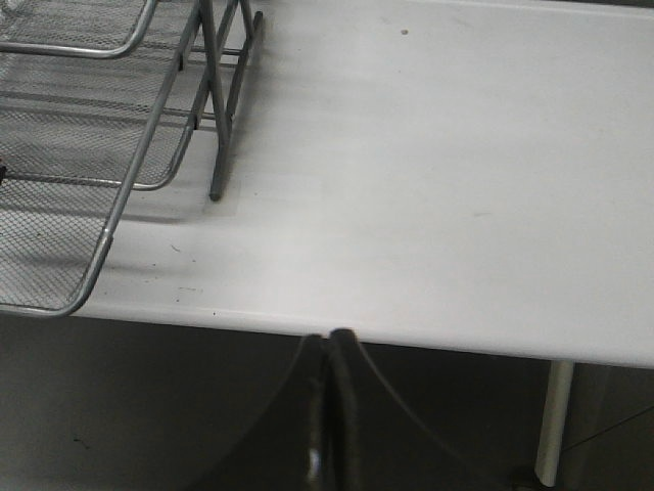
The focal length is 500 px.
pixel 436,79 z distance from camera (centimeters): 56.1
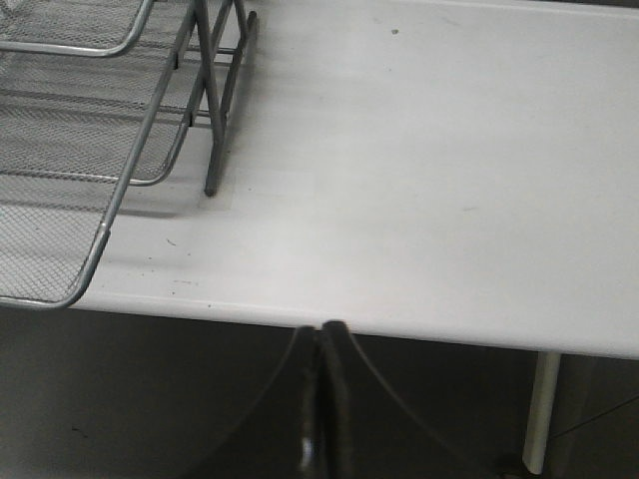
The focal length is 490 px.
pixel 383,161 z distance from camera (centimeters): 49.2
